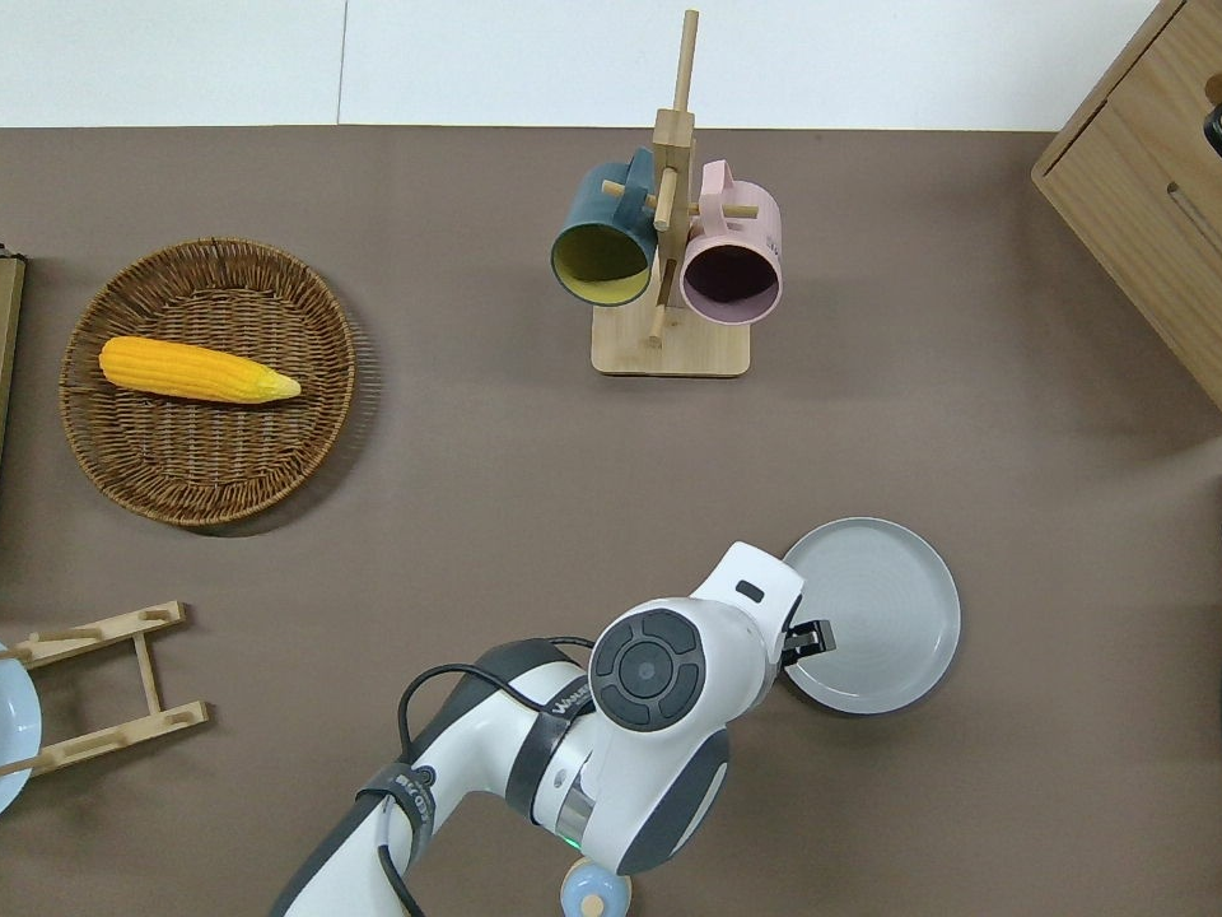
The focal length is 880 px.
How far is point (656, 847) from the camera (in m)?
0.529
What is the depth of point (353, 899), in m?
0.430
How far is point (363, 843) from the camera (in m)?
0.463
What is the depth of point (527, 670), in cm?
57.7
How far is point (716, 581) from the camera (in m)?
0.654
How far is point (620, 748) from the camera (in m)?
0.510
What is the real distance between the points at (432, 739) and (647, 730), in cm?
13.8
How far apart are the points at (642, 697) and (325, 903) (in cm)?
18.4
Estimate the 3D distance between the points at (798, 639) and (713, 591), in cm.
12.0
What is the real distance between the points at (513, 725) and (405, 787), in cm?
7.6
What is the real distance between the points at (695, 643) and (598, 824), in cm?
12.7
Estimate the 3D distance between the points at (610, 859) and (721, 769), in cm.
8.4
